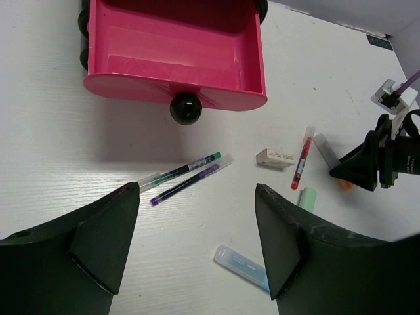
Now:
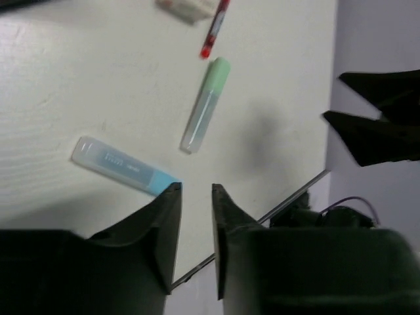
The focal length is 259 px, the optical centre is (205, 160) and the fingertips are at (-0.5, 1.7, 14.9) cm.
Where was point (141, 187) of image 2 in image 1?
[258, 283]
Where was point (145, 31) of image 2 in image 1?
[252, 180]
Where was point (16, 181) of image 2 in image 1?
[186, 271]
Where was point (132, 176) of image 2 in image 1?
[251, 274]
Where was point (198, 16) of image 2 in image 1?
[284, 165]
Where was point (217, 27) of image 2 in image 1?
[301, 169]
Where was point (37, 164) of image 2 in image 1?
[196, 262]
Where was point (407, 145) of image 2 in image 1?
out of view
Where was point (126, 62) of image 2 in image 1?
[242, 199]
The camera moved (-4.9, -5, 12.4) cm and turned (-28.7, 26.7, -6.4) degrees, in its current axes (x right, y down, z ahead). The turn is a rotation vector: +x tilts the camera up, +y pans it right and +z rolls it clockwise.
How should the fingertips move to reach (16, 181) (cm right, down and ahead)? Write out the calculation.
Match in image 1: (186, 271)
Lens distortion: small
With the camera's turn undone = (186, 271) rotated by (28.7, -26.7, 6.4) degrees = (49, 129)
Shift in y = 129 - 181 = -52 px
Pixels from centre = 129 - 160 = -31 px
Depth = (focal length * move down - pixels from centre * move ahead) / shift = (259 * (-5) - (-31) * 12.4) / (-52) = (-1295 - (-384.4)) / (-52) = -910.6 / (-52) = 17.5 cm
Right of the camera ~ -13.0 cm
Down from the camera ~ 1.5 cm
From the fingertips = (right, down, depth) - fingertips = (-13.0, 1.5, 17.5) - (-0.5, 1.7, 14.9) = (-12.5, -0.2, 2.6) cm
Between the fingers? no
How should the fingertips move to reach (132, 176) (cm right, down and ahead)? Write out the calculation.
Match in image 1: (251, 274)
Lens distortion: small
With the camera's turn undone = (251, 274) rotated by (28.7, -26.7, 6.4) degrees = (121, 134)
Shift in y = 134 - 176 = -42 px
Pixels from centre = 134 - 160 = -26 px
Depth = (focal length * move down - pixels from centre * move ahead) / shift = (259 * (-5) - (-26) * 12.4) / (-42) = (-1295 - (-322.4)) / (-42) = -972.6 / (-42) = 23.2 cm
Right of the camera = (x - centre x) * depth / focal length = (132 - 205) * 23.2 / 259 = -6.5 cm
Down from the camera = (y - centre y) * depth / focal length = (176 - 160) * 23.2 / 259 = 1.4 cm
From the fingertips = (right, down, depth) - fingertips = (-6.5, 1.4, 23.2) - (-0.5, 1.7, 14.9) = (-6.0, -0.3, 8.3) cm
Between the fingers? no
